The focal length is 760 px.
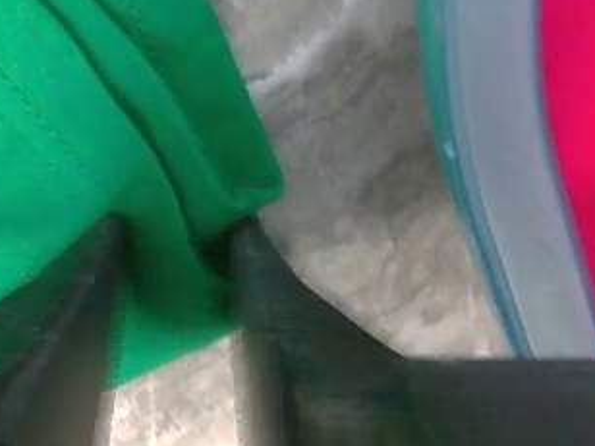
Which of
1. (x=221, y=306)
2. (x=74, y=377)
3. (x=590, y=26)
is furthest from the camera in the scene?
(x=221, y=306)

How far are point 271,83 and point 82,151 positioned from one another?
3.9 cm

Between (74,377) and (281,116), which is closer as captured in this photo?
(74,377)

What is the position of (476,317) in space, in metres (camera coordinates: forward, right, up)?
(0.185, 0.041, -0.021)

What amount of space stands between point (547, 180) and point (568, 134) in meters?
0.022

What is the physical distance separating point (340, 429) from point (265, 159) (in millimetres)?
109

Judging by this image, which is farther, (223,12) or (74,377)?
(223,12)

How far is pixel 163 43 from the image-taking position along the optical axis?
0.136 metres

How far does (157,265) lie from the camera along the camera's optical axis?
152 mm

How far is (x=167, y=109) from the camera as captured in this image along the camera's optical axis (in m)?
0.140

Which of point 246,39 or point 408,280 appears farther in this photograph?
point 408,280

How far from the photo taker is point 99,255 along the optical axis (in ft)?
0.388

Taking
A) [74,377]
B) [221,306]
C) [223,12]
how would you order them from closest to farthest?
1. [74,377]
2. [223,12]
3. [221,306]

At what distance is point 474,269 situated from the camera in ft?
0.588

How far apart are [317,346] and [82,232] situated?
6.0 cm

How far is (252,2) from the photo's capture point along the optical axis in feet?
0.459

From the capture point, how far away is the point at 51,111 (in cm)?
13.4

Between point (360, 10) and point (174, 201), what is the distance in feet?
0.170

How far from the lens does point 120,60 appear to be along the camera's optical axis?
13.4cm

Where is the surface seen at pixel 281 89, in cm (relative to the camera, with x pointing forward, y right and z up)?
(14.8, -0.3, 2.6)

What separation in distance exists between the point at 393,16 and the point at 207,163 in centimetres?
4.6

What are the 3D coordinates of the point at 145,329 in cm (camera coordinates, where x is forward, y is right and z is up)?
(15.9, -3.2, -2.2)

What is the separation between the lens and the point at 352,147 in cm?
15.8
